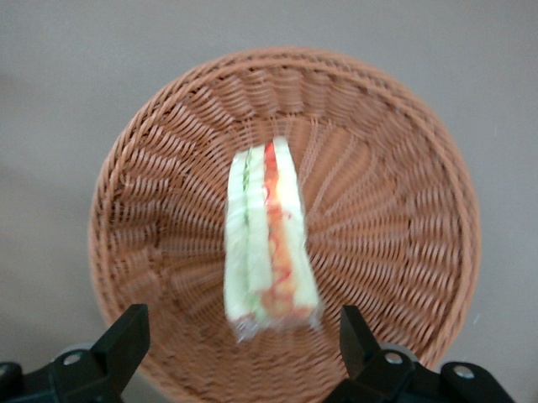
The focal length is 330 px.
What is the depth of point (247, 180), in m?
0.224
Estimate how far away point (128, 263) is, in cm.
26.4
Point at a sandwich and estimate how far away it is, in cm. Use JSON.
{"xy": [267, 243], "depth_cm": 18.7}
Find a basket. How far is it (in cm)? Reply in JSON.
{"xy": [168, 126], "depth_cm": 25.1}
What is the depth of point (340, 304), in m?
0.291
